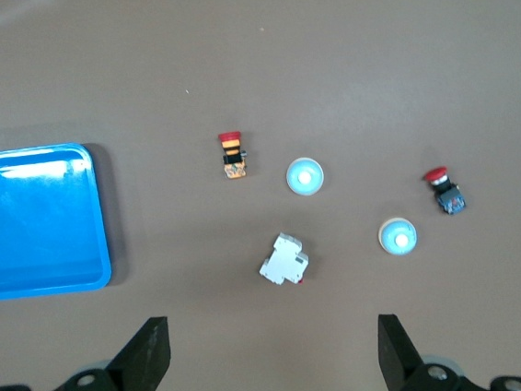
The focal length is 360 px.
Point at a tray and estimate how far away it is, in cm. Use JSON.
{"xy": [53, 253], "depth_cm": 65.9}
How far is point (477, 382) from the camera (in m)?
0.657
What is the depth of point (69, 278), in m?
0.657
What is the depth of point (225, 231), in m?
0.645
